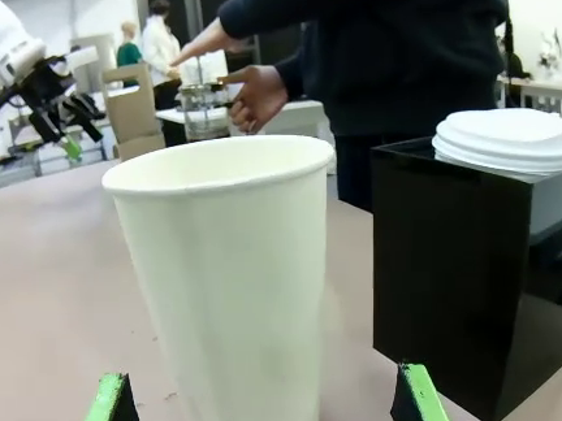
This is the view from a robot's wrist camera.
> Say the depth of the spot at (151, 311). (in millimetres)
171 millimetres
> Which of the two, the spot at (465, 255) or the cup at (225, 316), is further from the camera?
The spot at (465, 255)
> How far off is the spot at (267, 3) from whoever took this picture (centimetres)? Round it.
59 centimetres
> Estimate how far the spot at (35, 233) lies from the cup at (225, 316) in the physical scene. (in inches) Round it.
24 inches
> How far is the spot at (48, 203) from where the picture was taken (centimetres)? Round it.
83 centimetres
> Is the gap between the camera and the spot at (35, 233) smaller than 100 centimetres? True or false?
True
